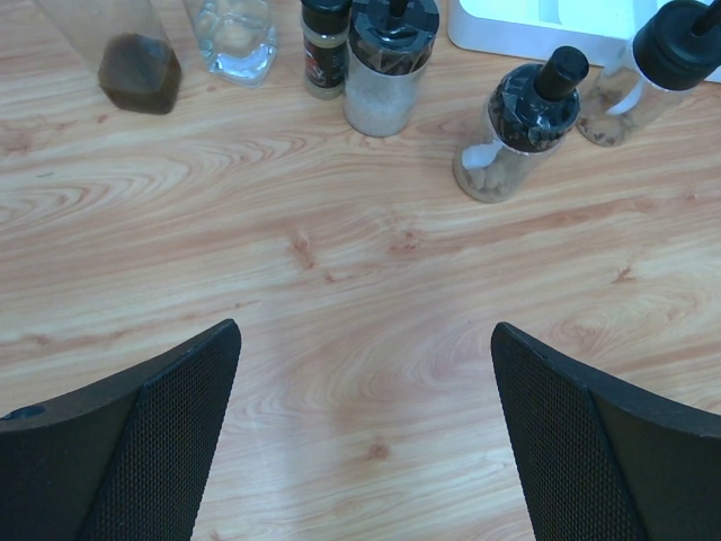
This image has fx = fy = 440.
Q1. Checking: how far is the spot at pixel (504, 378) from my camera right now?
Options: 4 cm | 7 cm | 14 cm
A1. 14 cm

Q2. Estimate the camera's range to the spot at pixel (628, 419).
Options: 7 cm | 11 cm
A2. 7 cm

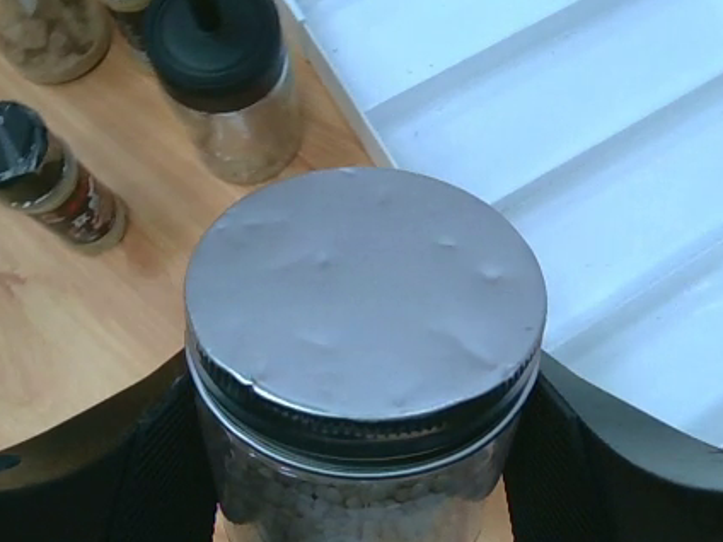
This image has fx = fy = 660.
Q3. Checking: how far is the spot at pixel (358, 201) from my camera right now?
Options: 11 cm | 105 cm | 23 cm | 50 cm
A3. 11 cm

Q4. Estimate the camera's range to the spot at pixel (607, 447).
Options: 4 cm | 8 cm
A4. 8 cm

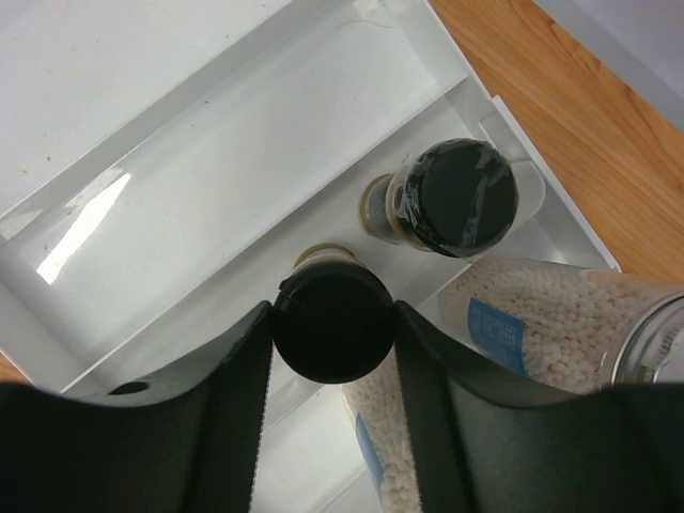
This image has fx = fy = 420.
Q5. Checking: how far is the spot at pixel (389, 486) from my camera right now?
Options: 9 cm | 16 cm | 55 cm | 29 cm
A5. 16 cm

Q6. Estimate the camera's range to the spot at pixel (615, 131).
Options: 13 cm | 27 cm | 53 cm | 7 cm
A6. 27 cm

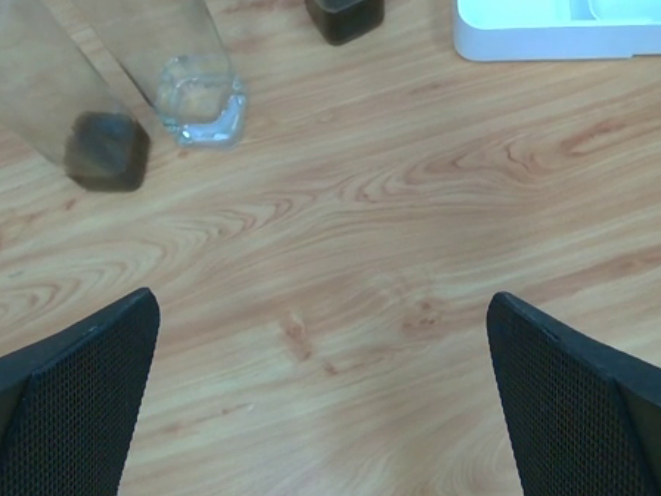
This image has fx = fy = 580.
Q7. Checking: how far is the spot at pixel (546, 53) from my camera right now?
Options: 29 cm | 67 cm | 19 cm | 44 cm
A7. 44 cm

Q8. Estimate the camera's range to the spot at pixel (468, 53).
Options: 76 cm | 44 cm
A8. 44 cm

